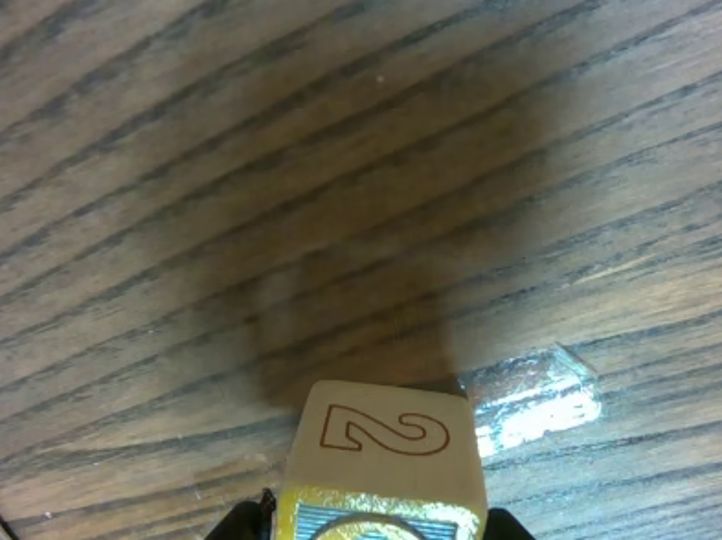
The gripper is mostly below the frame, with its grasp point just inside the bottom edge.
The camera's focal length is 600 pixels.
vertical gripper jog to the pale wooden cube located at <383, 498> in wrist frame	1.2 centimetres up
camera depth of the pale wooden cube located at <383, 498>	8.5 centimetres
